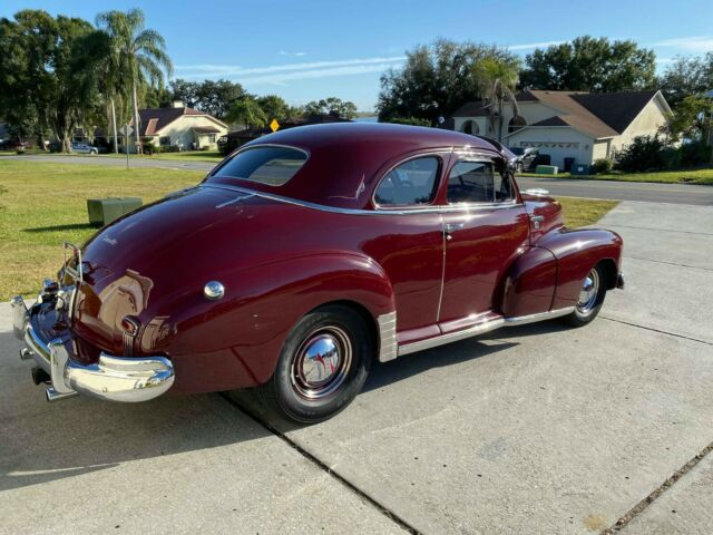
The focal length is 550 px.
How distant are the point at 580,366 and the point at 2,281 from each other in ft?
19.5

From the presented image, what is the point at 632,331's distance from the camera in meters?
4.88

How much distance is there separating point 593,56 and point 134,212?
66.3 metres

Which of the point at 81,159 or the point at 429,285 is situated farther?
the point at 81,159

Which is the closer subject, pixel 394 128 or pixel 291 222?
pixel 291 222

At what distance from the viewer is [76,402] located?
136 inches

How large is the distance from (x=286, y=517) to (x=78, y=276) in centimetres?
182

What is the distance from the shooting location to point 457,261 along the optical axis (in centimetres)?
381

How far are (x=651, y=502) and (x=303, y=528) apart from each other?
1646 mm

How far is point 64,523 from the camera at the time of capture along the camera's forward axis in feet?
7.85

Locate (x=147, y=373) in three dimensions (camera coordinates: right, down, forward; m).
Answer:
(-0.99, 0.51, 2.62)

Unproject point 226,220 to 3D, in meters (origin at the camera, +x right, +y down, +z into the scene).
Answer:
(-0.72, -0.26, 3.05)

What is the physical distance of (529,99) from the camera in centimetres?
4016

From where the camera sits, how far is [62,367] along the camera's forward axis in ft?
8.85

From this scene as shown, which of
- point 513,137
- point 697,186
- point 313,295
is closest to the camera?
point 313,295

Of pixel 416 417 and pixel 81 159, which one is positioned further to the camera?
pixel 81 159

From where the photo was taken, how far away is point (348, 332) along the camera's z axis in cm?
330

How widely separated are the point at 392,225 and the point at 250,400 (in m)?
1.45

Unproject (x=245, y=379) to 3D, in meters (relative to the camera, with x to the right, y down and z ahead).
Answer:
(-0.58, 0.59, 2.88)

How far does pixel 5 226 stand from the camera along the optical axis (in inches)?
386

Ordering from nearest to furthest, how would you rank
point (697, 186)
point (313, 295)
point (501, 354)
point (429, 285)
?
point (313, 295) < point (429, 285) < point (501, 354) < point (697, 186)

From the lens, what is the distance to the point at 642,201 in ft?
51.5

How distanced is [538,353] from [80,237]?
7236 millimetres
